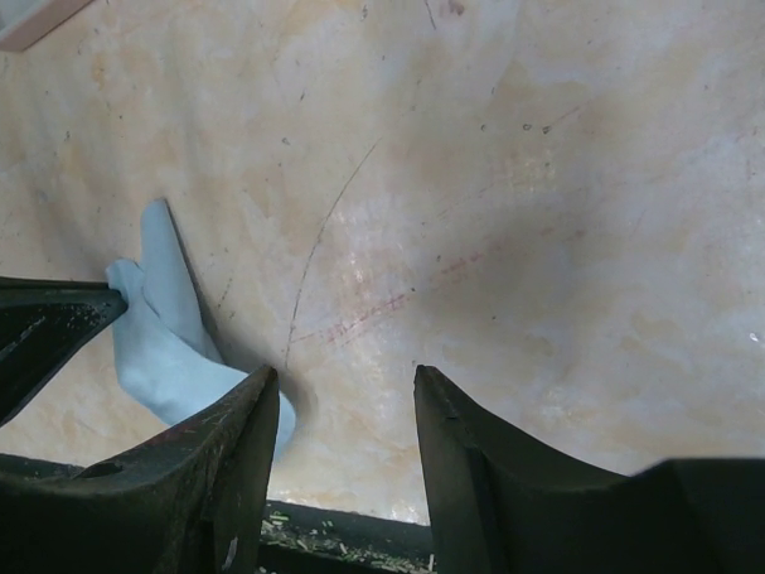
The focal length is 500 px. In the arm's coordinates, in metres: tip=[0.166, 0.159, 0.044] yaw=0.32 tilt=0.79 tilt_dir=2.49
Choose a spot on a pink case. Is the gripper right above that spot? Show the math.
Pink case: pixel (10, 25)
Going straight down, the gripper lands at: (400, 340)
Offset right in the image ≈ -0.193 m
Offset up in the image ≈ 0.125 m
Image right, in the arm's axes = (cos(yaw), sin(yaw)) = (cos(0.32), sin(0.32)) = (0.949, 0.315)
Image up, in the arm's axes = (-sin(yaw), cos(yaw)) = (-0.315, 0.949)
Move = offset right · image right + offset up · image up = -0.193 · (0.949, 0.315) + 0.125 · (-0.315, 0.949) = (-0.223, 0.058) m
New position = tip + move = (0.166, 0.159) + (-0.223, 0.058) = (-0.057, 0.217) m
Distance to move = √((-0.223)² + 0.058²) = 0.230 m
Lined up (within 0.02 m)? 0.230 ≥ 0.02, so no
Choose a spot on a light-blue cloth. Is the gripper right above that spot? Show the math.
Light-blue cloth: pixel (169, 366)
Going straight down, the gripper lands at: (400, 340)
Offset right in the image ≈ -0.103 m
Offset up in the image ≈ -0.024 m
Image right, in the arm's axes = (cos(yaw), sin(yaw)) = (cos(0.32), sin(0.32)) = (0.949, 0.315)
Image up, in the arm's axes = (-sin(yaw), cos(yaw)) = (-0.315, 0.949)
Move = offset right · image right + offset up · image up = -0.103 · (0.949, 0.315) + (-0.024) · (-0.315, 0.949) = (-0.090, -0.055) m
New position = tip + move = (0.166, 0.159) + (-0.090, -0.055) = (0.076, 0.104) m
Distance to move = √((-0.090)² + (-0.055)²) = 0.105 m
Lined up (within 0.02 m)? 0.105 ≥ 0.02, so no
